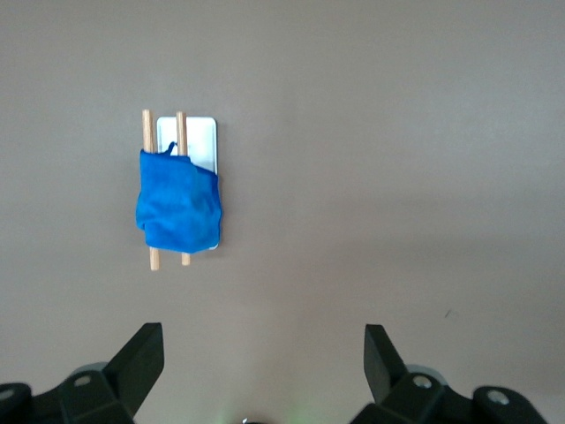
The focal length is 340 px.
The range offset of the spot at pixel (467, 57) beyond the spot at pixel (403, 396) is 491 millimetres.
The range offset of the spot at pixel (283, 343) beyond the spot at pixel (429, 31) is 99 millimetres.
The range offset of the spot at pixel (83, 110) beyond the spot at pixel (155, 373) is 480 millimetres.
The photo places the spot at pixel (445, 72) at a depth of 594 millimetres.
